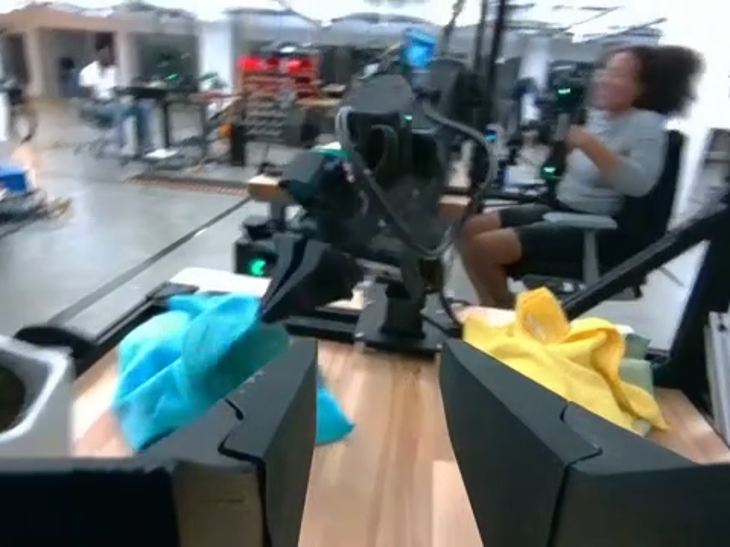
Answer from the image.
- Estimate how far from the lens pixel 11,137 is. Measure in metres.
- Approx. 4.26 m
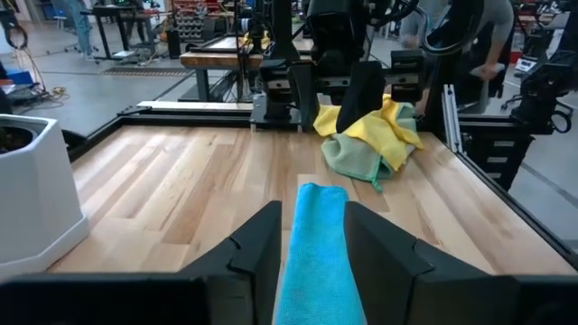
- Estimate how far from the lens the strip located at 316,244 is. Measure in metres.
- Approx. 0.36 m
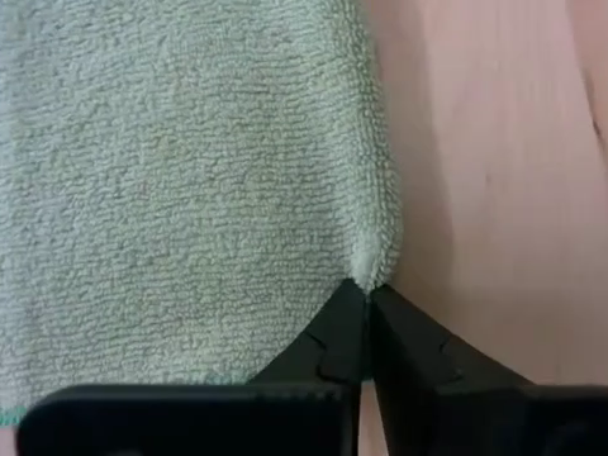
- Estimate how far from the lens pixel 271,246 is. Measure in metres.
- Approx. 0.11 m
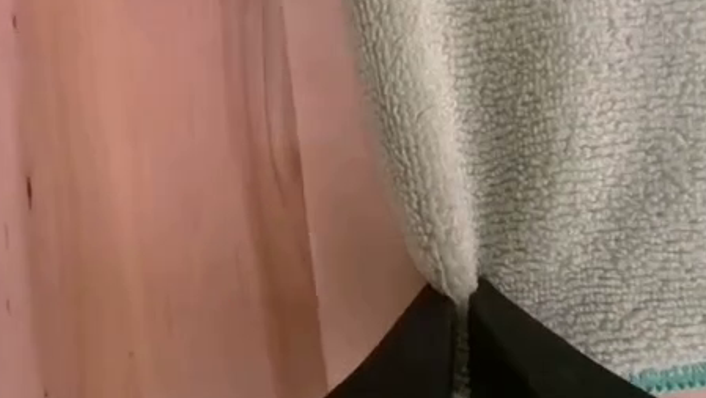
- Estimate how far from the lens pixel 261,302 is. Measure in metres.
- Approx. 0.11 m
